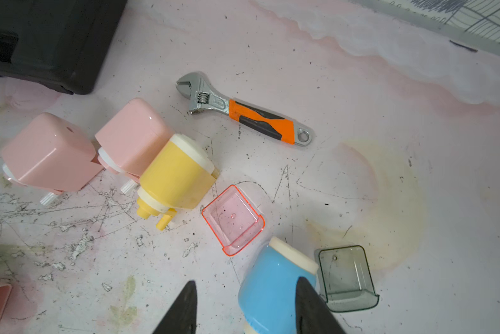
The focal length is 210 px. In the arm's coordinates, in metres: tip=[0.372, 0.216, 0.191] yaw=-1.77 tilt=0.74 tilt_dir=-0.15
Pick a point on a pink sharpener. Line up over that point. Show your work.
Pink sharpener: at (237, 223)
Spot straight below the gripper: (250, 255)
Error right in the picture ≈ -0.018 m
Error up in the picture ≈ 0.036 m
Picture right, in the arm's axes = (cos(yaw), sin(yaw)) = (cos(-1.77), sin(-1.77)) = (-0.198, -0.980)
Picture up, in the arm's axes = (-sin(yaw), cos(yaw)) = (0.980, -0.198)
Move = error right × picture right + error up × picture up = -0.018 × (-0.198, -0.980) + 0.036 × (0.980, -0.198) = (0.039, 0.011) m
New position = tip + move = (0.372, 0.216) + (0.039, 0.011) = (0.411, 0.227) m
Distance to move = √(0.039² + 0.011²) = 0.041 m
Already lined up (within 0.02 m)? 0.041 ≥ 0.02, so no
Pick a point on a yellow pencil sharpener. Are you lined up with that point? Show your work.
Yellow pencil sharpener: at (179, 177)
Spot straight below the gripper: (250, 255)
Error right in the picture ≈ -0.067 m
Error up in the picture ≈ 0.073 m
Picture right, in the arm's axes = (cos(yaw), sin(yaw)) = (cos(-1.77), sin(-1.77)) = (-0.198, -0.980)
Picture up, in the arm's axes = (-sin(yaw), cos(yaw)) = (0.980, -0.198)
Move = error right × picture right + error up × picture up = -0.067 × (-0.198, -0.980) + 0.073 × (0.980, -0.198) = (0.085, 0.051) m
New position = tip + move = (0.372, 0.216) + (0.085, 0.051) = (0.457, 0.267) m
Distance to move = √(0.085² + 0.051²) = 0.099 m
Lined up (within 0.02 m)? 0.099 ≥ 0.02, so no
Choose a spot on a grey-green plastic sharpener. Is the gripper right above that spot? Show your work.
Grey-green plastic sharpener: at (346, 284)
Spot straight below the gripper: (250, 255)
Error right in the picture ≈ 0.112 m
Error up in the picture ≈ -0.027 m
Picture right, in the arm's axes = (cos(yaw), sin(yaw)) = (cos(-1.77), sin(-1.77)) = (-0.198, -0.980)
Picture up, in the arm's axes = (-sin(yaw), cos(yaw)) = (0.980, -0.198)
Move = error right × picture right + error up × picture up = 0.112 × (-0.198, -0.980) + (-0.027) × (0.980, -0.198) = (-0.049, -0.104) m
New position = tip + move = (0.372, 0.216) + (-0.049, -0.104) = (0.323, 0.112) m
Distance to move = √((-0.049)² + (-0.104)²) = 0.115 m
Lined up (within 0.02 m)? 0.115 ≥ 0.02, so no
